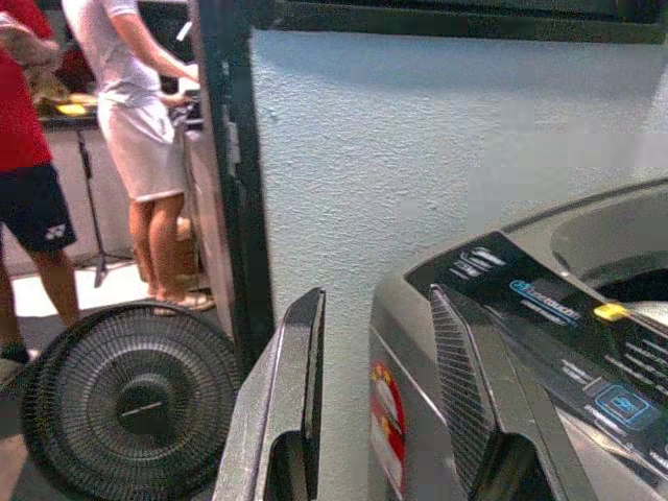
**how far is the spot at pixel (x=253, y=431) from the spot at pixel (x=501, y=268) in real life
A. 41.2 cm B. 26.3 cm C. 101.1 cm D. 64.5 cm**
B

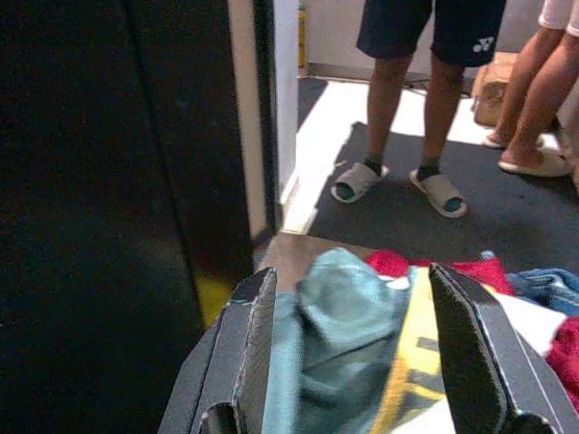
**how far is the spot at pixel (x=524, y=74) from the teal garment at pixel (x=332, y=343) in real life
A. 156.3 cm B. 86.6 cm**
A

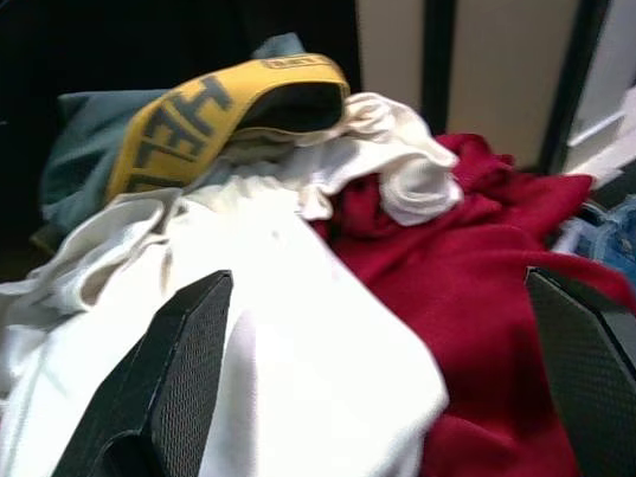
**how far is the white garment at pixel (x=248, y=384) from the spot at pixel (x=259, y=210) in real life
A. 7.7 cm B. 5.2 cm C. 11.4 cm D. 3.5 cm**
A

